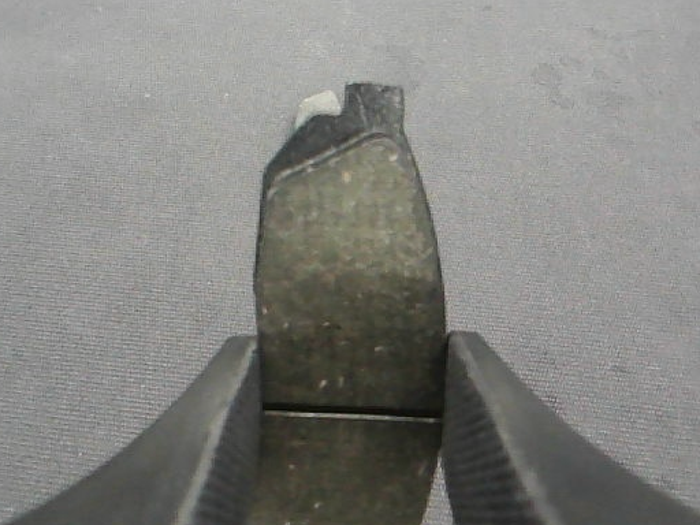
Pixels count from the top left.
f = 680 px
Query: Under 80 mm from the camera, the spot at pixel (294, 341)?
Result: No.
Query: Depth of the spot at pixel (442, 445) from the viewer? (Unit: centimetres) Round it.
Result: It's roughly 13 cm from the lens.
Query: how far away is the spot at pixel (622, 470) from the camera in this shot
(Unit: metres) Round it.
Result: About 0.08 m from the camera.
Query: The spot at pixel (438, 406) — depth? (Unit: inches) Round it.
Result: Depth: 5 in.
